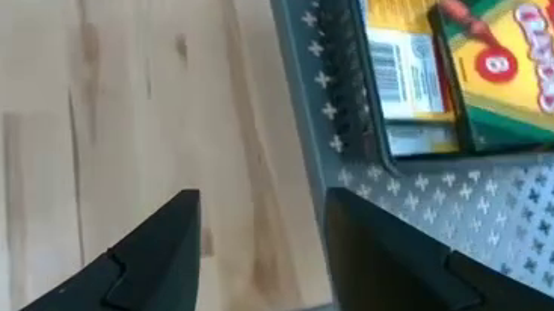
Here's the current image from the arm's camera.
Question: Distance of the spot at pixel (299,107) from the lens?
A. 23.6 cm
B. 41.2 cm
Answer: A

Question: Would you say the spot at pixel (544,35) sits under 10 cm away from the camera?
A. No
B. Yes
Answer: A

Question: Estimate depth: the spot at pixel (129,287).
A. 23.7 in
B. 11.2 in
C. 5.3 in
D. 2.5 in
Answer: D

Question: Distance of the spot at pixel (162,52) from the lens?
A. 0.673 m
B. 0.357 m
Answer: B

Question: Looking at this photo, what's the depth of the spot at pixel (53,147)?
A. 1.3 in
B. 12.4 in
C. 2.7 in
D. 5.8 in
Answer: B

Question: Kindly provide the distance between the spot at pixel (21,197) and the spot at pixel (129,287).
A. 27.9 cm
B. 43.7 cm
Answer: A

